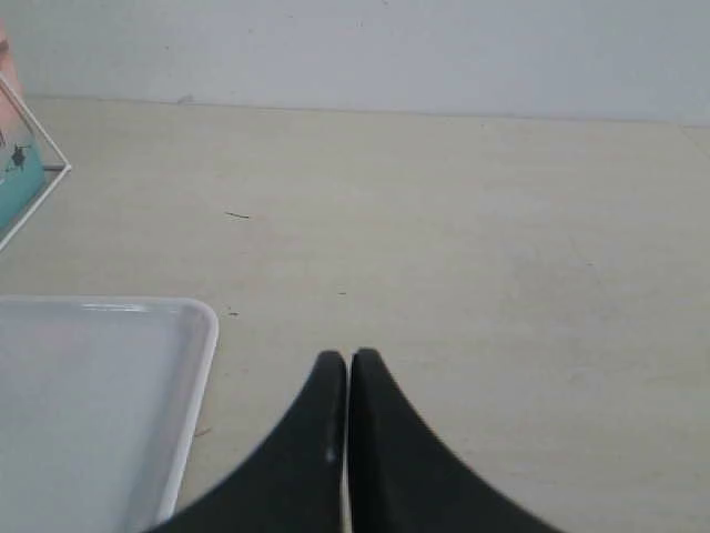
Question: I want to know the distance between the gripper fingertips and the tray at (104, 374). Report lengths in cm.
Answer: About 26.3 cm.

